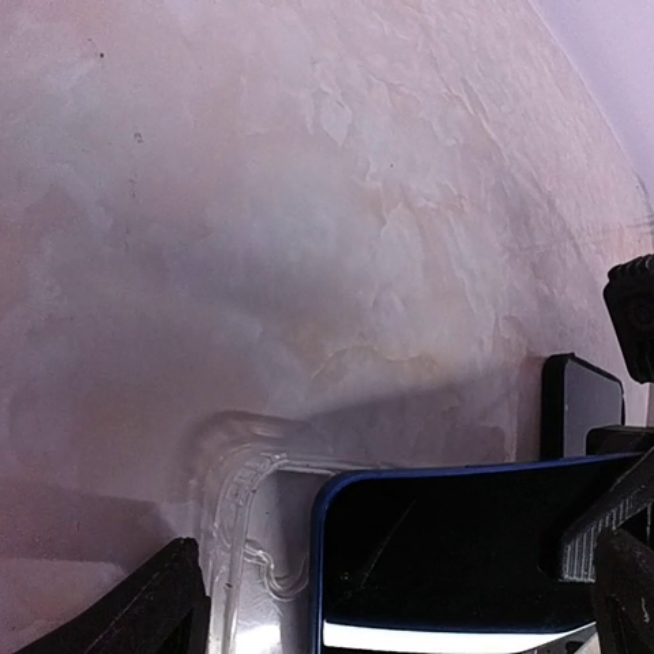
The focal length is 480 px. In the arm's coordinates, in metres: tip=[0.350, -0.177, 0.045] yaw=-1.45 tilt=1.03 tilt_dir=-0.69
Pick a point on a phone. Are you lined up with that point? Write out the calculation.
Phone: pixel (459, 545)
Spot straight below the gripper: (317, 545)
Offset right in the image ≈ 0.040 m
Offset up in the image ≈ -0.007 m
Image right, in the arm's axes = (cos(yaw), sin(yaw)) = (cos(-1.45), sin(-1.45)) = (0.121, -0.993)
Image up, in the arm's axes = (-sin(yaw), cos(yaw)) = (0.993, 0.121)
Move = offset right × image right + offset up × image up = 0.040 × (0.121, -0.993) + (-0.007) × (0.993, 0.121) = (-0.002, -0.041) m
New position = tip + move = (0.350, -0.177) + (-0.002, -0.041) = (0.348, -0.218) m
Length of the move = √((-0.002)² + (-0.041)²) = 0.041 m
Lined up (within 0.02 m)? 0.041 ≥ 0.02, so no
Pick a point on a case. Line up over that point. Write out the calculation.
Case: pixel (235, 497)
Spot straight below the gripper: (317, 545)
Offset right in the image ≈ -0.016 m
Offset up in the image ≈ 0.013 m
Image right, in the arm's axes = (cos(yaw), sin(yaw)) = (cos(-1.45), sin(-1.45)) = (0.121, -0.993)
Image up, in the arm's axes = (-sin(yaw), cos(yaw)) = (0.993, 0.121)
Move = offset right × image right + offset up × image up = -0.016 × (0.121, -0.993) + 0.013 × (0.993, 0.121) = (0.011, 0.017) m
New position = tip + move = (0.350, -0.177) + (0.011, 0.017) = (0.361, -0.160) m
Length of the move = √(0.011² + 0.017²) = 0.02025 m
Lined up to begin with (within 0.02 m)? 0.02025 ≥ 0.02, so no
